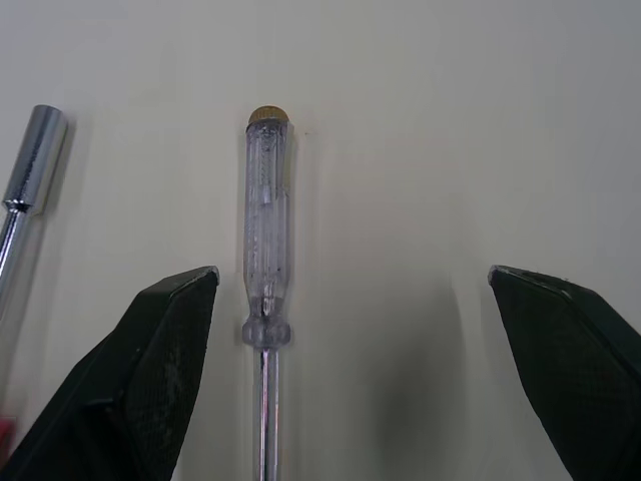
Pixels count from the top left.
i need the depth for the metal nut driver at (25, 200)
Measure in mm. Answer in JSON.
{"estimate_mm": 115}

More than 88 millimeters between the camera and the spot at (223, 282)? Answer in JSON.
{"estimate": true}

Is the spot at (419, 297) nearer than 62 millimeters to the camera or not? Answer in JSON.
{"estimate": false}

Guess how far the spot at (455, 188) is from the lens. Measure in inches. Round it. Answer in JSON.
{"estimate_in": 5}

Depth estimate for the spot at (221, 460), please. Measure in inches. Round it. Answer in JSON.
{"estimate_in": 4}

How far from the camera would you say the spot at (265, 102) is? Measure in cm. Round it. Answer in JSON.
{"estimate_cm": 14}

